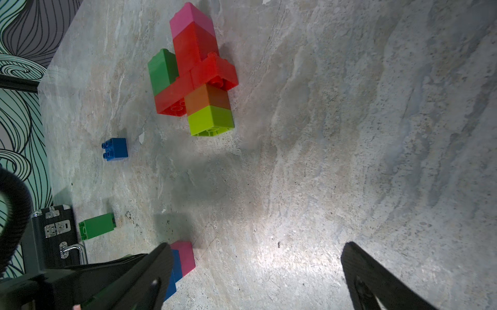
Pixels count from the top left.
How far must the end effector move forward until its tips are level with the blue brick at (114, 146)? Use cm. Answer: 20
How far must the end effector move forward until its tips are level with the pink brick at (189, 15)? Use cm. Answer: 15
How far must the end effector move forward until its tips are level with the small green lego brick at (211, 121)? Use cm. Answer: 9
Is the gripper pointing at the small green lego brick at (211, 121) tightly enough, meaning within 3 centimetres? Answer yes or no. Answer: No.
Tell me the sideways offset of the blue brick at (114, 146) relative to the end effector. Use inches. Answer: left by 9
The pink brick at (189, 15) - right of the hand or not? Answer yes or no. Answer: No.
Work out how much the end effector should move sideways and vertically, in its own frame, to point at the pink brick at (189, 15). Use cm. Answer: left by 7, up by 12
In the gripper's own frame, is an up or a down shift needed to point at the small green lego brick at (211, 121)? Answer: up
